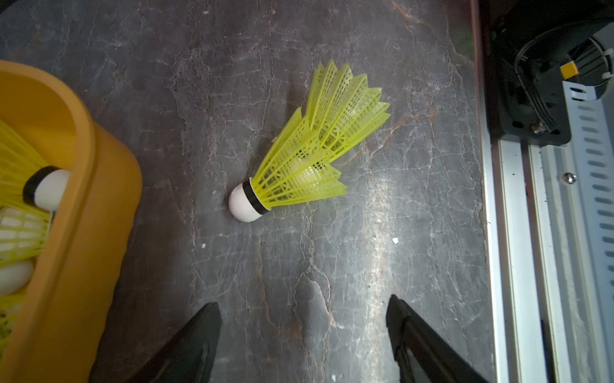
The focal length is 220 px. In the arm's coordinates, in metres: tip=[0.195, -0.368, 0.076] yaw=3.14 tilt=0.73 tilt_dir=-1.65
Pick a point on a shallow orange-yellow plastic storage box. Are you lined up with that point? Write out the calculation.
Shallow orange-yellow plastic storage box: pixel (50, 353)
Spot straight below the gripper: (297, 287)
Error right in the image: about -0.115 m
Error up in the image: about -0.017 m
Image right, in the arm's axes = (cos(yaw), sin(yaw)) = (cos(3.14), sin(3.14)) = (-1.000, 0.002)
Image up, in the arm's axes = (-sin(yaw), cos(yaw)) = (-0.002, -1.000)
Move = error right * image right + error up * image up = -0.115 * (-1.000, 0.002) + (-0.017) * (-0.002, -1.000) = (0.115, 0.017) m
Target = tip + move = (0.195, -0.368) + (0.115, 0.017) = (0.310, -0.351) m
Distance to move = sqrt(0.115^2 + 0.017^2) = 0.116 m
Lined up (within 0.02 m)? 0.116 >= 0.02, so no
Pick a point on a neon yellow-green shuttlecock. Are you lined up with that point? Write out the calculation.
Neon yellow-green shuttlecock: pixel (346, 110)
Spot straight below the gripper: (297, 287)
Error right in the image: about 0.029 m
Error up in the image: about 0.107 m
Image right, in the arm's axes = (cos(yaw), sin(yaw)) = (cos(3.14), sin(3.14)) = (-1.000, 0.002)
Image up, in the arm's axes = (-sin(yaw), cos(yaw)) = (-0.002, -1.000)
Move = error right * image right + error up * image up = 0.029 * (-1.000, 0.002) + 0.107 * (-0.002, -1.000) = (-0.029, -0.107) m
Target = tip + move = (0.195, -0.368) + (-0.029, -0.107) = (0.166, -0.475) m
Distance to move = sqrt((-0.029)^2 + (-0.107)^2) = 0.111 m
Lined up (within 0.02 m)? 0.111 >= 0.02, so no
